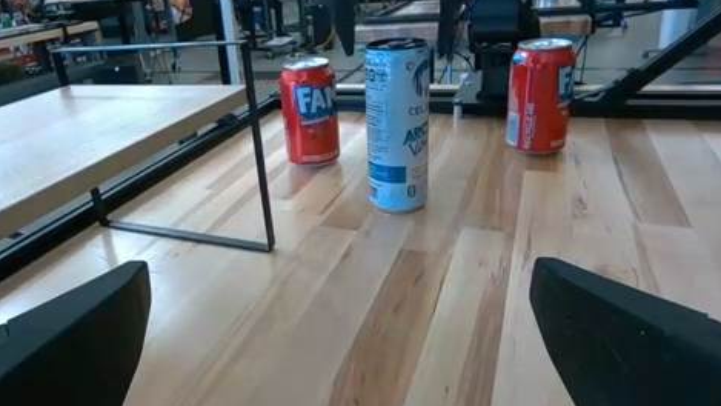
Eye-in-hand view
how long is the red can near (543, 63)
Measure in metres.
I'd say 0.125 m.

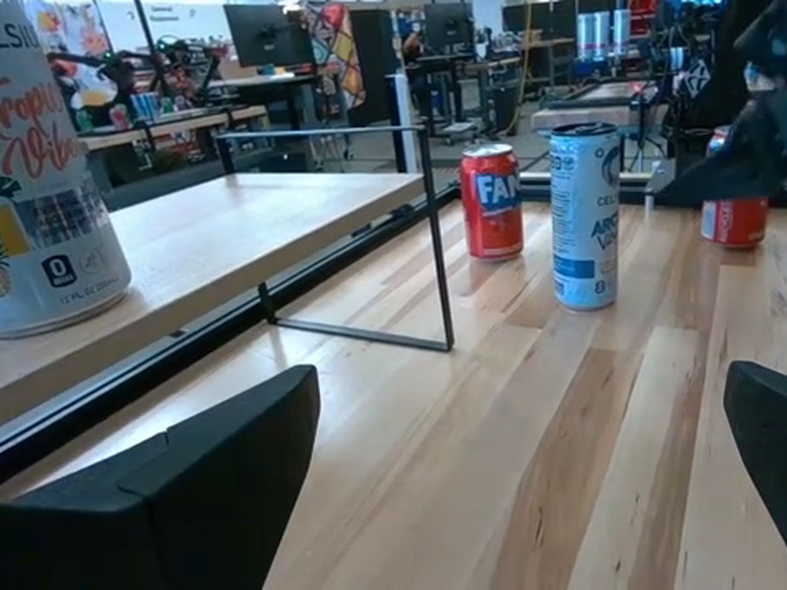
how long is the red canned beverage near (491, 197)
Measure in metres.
I'd say 0.123 m.

